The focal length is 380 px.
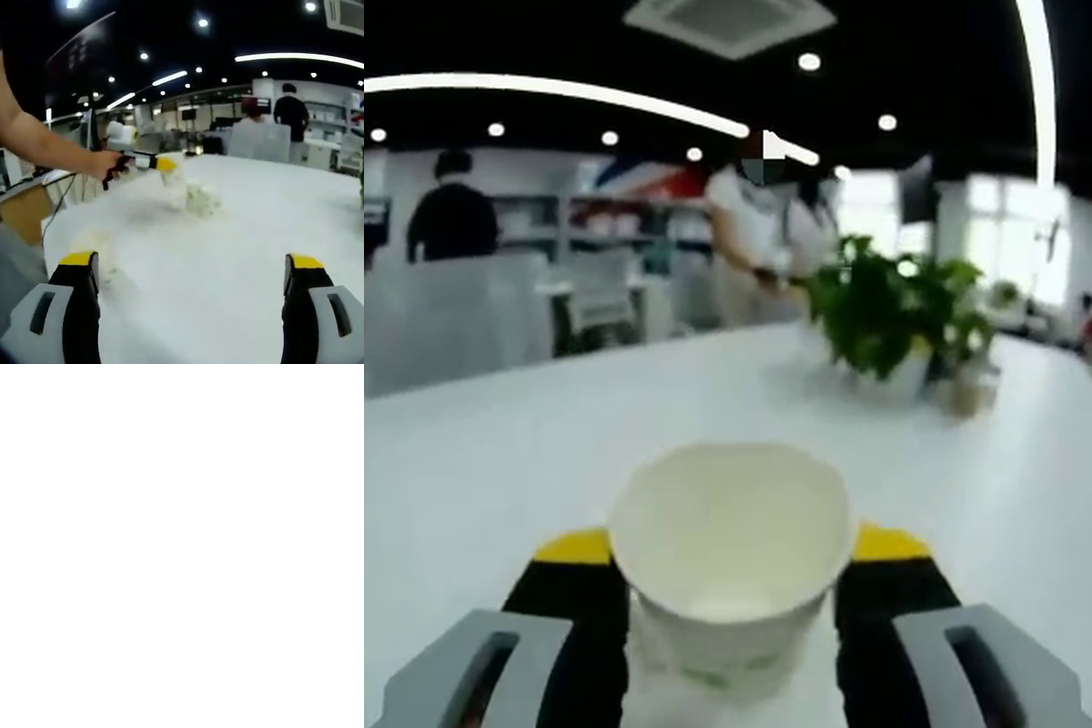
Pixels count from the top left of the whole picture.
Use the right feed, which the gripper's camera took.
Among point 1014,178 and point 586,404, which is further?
point 1014,178

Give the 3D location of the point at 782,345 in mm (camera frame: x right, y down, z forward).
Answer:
(153, -51, 1079)

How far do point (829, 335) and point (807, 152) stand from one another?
5.149 meters

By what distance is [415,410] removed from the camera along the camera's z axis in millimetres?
515

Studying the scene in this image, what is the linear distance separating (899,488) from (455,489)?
0.522m

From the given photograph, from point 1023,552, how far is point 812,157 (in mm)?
5736

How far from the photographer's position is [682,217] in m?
5.872

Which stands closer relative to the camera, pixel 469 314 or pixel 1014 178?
pixel 469 314

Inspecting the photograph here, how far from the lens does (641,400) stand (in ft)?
2.139

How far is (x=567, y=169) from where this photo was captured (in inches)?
177.72

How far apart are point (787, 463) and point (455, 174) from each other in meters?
2.323

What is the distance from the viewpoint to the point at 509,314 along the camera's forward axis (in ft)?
2.558

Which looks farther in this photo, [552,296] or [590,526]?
[552,296]

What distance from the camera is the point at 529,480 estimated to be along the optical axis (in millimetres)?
387

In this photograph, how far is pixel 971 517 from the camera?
0.345 m

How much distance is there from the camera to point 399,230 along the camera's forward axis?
3.113 meters

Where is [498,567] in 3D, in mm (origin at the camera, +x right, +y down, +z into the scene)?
(-196, 176, 254)
